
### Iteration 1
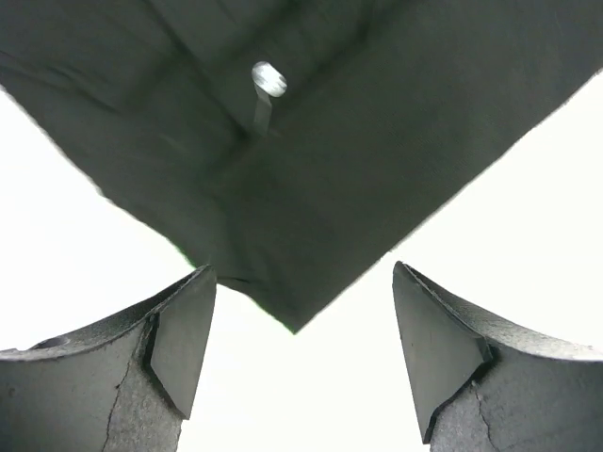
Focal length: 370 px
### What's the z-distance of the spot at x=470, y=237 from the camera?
8.6in


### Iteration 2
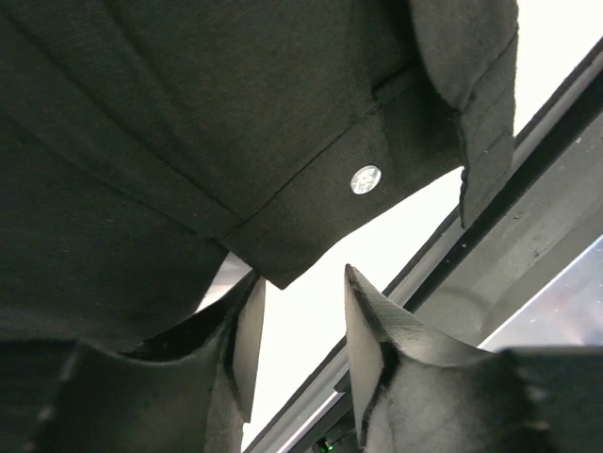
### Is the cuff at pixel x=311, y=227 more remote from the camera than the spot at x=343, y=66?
Yep

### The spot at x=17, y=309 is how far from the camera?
4.1in

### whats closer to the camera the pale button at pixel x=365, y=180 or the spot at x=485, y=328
The pale button at pixel x=365, y=180

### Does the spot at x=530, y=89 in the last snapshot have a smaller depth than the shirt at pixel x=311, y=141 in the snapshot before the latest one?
Yep

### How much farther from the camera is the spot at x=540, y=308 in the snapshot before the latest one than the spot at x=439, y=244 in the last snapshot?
1.4in

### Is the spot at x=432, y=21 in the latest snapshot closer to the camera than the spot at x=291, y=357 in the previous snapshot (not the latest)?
Yep

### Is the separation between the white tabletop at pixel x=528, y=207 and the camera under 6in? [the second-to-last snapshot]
Nope

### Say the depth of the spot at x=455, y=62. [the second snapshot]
3.7in

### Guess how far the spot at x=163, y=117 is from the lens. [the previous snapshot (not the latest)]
7.9in

